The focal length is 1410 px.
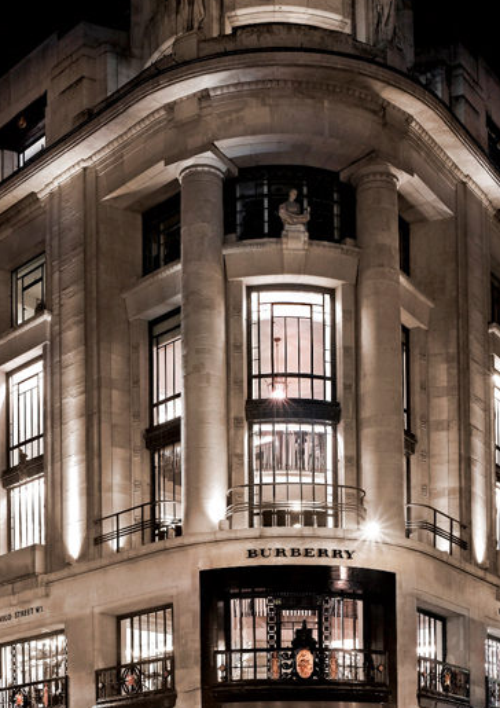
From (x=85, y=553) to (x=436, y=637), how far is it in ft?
35.4

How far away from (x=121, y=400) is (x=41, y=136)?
10955 millimetres

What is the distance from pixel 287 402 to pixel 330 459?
6.72ft

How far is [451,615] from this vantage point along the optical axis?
42.1 metres

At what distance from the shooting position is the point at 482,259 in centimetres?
4657

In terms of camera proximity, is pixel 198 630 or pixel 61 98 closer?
pixel 198 630

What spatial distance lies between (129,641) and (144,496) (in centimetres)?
429

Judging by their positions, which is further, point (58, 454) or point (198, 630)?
point (58, 454)

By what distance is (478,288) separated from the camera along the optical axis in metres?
45.8

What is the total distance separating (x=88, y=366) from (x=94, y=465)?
3.17 metres

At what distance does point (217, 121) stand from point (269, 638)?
48.3ft

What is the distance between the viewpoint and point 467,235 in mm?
45504

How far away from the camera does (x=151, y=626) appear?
40.0 meters

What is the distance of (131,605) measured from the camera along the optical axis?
131 ft

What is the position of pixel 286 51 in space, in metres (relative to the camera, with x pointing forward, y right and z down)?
(39.16, 1.01, -8.38)

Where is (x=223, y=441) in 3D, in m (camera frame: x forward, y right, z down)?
(38.69, -0.74, 2.42)

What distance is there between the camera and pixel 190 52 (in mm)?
41165

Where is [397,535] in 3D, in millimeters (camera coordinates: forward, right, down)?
(38104, 4022, 4939)

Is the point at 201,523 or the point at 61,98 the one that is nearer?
the point at 201,523

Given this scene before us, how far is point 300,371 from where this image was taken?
40041mm

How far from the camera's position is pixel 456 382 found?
43.6 m
